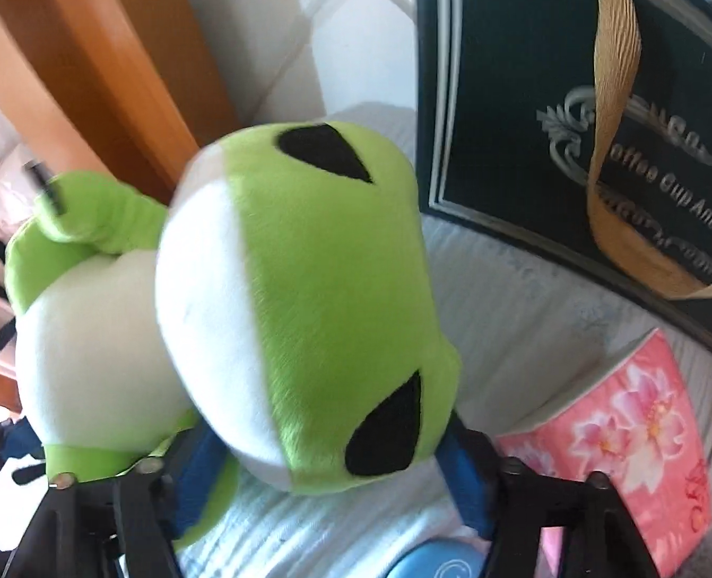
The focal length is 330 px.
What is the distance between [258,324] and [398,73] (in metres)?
0.22

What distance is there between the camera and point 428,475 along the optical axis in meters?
0.12

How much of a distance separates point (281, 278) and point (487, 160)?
9.8cm

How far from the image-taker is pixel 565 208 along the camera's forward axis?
11.3 centimetres

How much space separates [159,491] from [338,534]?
87 millimetres

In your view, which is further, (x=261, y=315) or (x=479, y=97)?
(x=479, y=97)

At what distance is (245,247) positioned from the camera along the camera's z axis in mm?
61

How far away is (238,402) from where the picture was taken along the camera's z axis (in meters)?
0.06

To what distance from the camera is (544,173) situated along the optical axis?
0.10 meters

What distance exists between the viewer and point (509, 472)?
0.07 m

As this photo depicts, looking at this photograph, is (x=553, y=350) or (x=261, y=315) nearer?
(x=261, y=315)

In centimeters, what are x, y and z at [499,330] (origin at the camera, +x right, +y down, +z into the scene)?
(7.1, 1.9, 14.9)

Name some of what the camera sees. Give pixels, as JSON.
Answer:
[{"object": "pink floral tissue pack", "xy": [625, 444]}, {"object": "black gift bag", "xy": [577, 126]}]

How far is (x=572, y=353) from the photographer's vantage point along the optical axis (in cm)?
13.9

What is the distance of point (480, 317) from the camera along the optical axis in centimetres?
15.3

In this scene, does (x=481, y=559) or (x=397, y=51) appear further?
(x=397, y=51)

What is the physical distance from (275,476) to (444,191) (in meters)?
0.14

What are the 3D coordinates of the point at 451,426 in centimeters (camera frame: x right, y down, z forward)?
(3.0, 4.2, 9.2)
